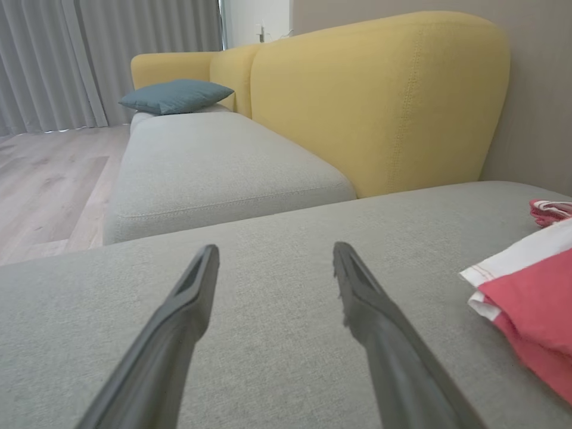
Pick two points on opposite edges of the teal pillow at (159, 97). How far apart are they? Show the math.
Actual span ≈ 65.2 cm
Edge pixels: (119, 101), (233, 91)
Apparent span = sqrt((233 - 119)^2 + (101 - 91)^2) = 114 px
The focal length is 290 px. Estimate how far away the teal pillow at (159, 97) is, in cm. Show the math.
Distance = focal length * actual span / apparent span = 290 * 65.2 / 114 = 165.9 cm
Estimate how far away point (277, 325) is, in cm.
24.8
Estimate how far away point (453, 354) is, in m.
0.220
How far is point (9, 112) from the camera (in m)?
2.874
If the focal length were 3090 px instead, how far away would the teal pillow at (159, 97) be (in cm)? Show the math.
Distance = focal length * actual span / apparent span = 3090 * 65.2 / 114 = 1767.3 cm
